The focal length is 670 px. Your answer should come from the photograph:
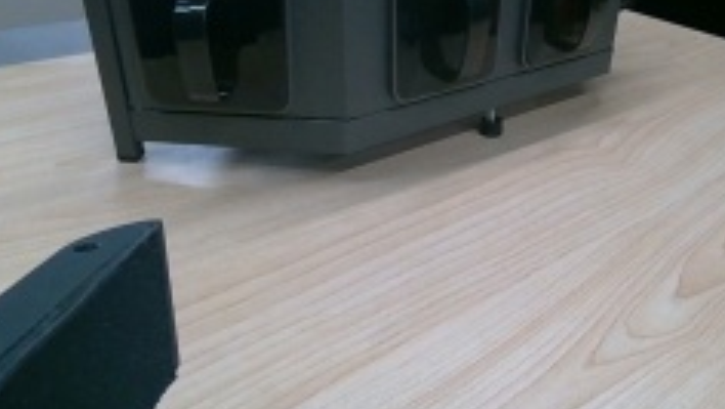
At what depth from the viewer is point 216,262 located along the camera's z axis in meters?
0.32

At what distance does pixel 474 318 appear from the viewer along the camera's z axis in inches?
11.00

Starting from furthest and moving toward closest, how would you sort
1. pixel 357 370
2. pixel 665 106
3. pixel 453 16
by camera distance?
1. pixel 665 106
2. pixel 453 16
3. pixel 357 370

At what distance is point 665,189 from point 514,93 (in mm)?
114

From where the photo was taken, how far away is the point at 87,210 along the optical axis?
35.8 cm

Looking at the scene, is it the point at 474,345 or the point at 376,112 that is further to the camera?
the point at 376,112

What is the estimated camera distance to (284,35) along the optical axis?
336 mm

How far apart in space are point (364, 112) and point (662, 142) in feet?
0.71

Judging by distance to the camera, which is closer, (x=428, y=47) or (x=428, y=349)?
(x=428, y=349)

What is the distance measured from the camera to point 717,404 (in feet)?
0.78

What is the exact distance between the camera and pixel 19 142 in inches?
16.84

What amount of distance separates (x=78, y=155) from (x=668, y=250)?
340 mm

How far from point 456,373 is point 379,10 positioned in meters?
0.19

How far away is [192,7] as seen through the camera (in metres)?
0.31

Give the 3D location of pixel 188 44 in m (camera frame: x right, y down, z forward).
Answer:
(-0.081, -0.075, 0.321)

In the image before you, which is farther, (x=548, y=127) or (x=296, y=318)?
(x=548, y=127)

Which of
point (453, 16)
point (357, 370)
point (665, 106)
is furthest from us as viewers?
point (665, 106)

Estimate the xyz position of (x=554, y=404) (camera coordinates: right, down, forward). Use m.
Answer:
(0.070, 0.072, 0.237)

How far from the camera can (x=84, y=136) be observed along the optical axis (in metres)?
0.44

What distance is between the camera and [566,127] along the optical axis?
45.5 cm

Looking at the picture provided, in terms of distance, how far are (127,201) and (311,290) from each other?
12.9 centimetres

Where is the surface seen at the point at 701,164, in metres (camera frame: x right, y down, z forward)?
(0.217, -0.026, 0.411)

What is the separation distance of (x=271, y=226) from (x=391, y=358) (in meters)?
0.11
